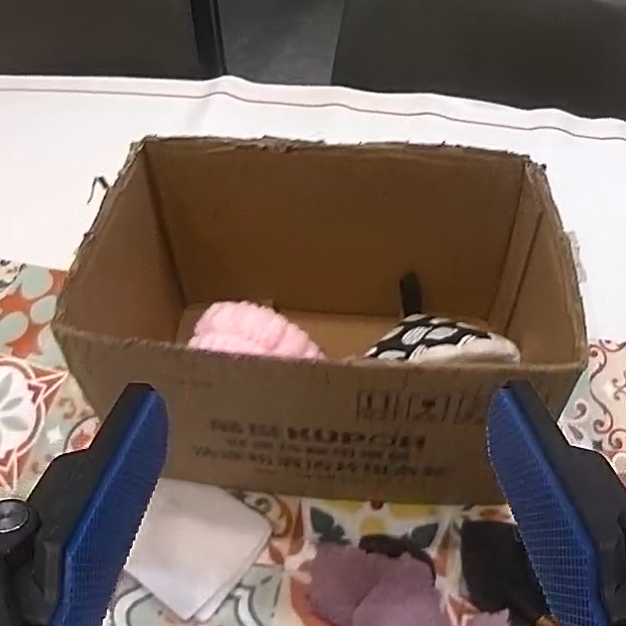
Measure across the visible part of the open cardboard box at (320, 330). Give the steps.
True span: about 20.1 cm
Edge pixels: (312, 497), (329, 147)
Apparent span = sqrt((329 - 312)^2 + (497 - 147)^2) = 350 px
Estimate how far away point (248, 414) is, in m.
0.27
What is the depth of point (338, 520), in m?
0.34
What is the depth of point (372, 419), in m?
0.27
